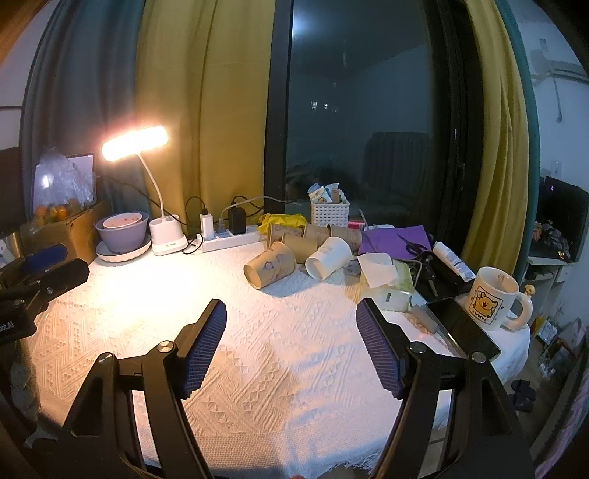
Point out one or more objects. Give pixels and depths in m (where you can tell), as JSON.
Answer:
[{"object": "white tablecloth", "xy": [294, 353], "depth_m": 0.278}, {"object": "white mug", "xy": [491, 299]}, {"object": "white cup", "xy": [329, 257], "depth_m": 0.436}, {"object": "lit desk lamp", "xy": [134, 144], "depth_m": 0.358}, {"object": "power strip", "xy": [231, 237], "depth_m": 0.585}, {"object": "tissue box", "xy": [387, 283], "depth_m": 0.332}]

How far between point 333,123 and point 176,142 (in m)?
0.501

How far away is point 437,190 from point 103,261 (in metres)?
1.330

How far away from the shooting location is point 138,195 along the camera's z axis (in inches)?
20.96

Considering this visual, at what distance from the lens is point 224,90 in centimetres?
46.1

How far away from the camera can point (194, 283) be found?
1.390ft

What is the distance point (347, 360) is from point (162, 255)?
19.51 inches

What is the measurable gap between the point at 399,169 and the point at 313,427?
0.983 meters

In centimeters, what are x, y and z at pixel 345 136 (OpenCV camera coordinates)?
(19.1, -36.8, 72.4)

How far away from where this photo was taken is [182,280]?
0.427m

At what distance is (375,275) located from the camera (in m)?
0.356

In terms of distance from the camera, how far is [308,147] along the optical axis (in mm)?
683

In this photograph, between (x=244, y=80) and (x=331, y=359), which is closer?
(x=331, y=359)

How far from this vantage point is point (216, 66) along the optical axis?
0.422 m

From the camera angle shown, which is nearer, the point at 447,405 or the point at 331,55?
the point at 447,405

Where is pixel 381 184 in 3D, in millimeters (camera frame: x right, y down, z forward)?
(377, -236, 873)

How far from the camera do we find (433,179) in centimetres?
93.8
